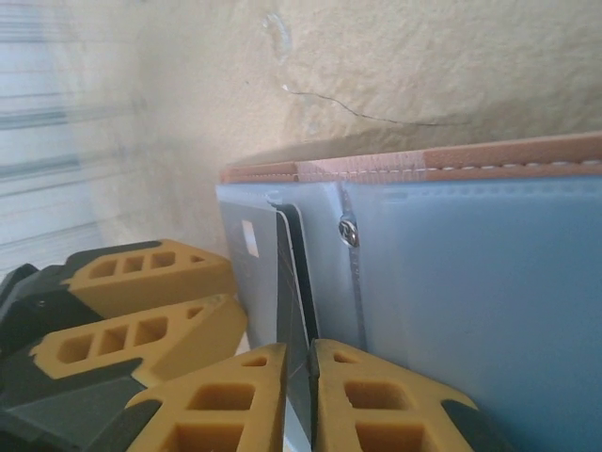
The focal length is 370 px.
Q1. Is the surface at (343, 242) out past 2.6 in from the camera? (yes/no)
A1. Yes.

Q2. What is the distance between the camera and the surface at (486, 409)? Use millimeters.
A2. 66

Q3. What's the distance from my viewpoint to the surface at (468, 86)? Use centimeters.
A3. 6.2

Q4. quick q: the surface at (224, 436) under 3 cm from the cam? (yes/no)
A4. No.

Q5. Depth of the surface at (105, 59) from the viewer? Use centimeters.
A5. 25.5

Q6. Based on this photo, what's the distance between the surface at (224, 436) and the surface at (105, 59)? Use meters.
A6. 0.274

